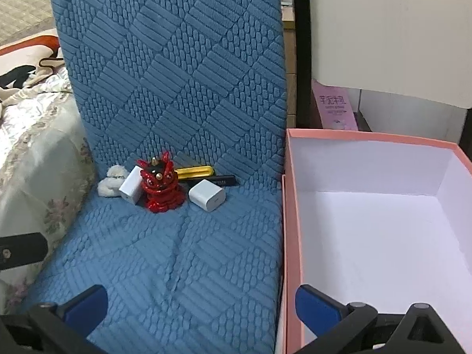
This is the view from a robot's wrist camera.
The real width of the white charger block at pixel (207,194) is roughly 0.05 metres.
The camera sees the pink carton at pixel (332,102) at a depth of 1.02 metres.
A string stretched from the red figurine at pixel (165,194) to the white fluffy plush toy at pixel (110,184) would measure 0.11 metres.
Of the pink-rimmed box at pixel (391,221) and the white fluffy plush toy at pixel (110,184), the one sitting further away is the white fluffy plush toy.
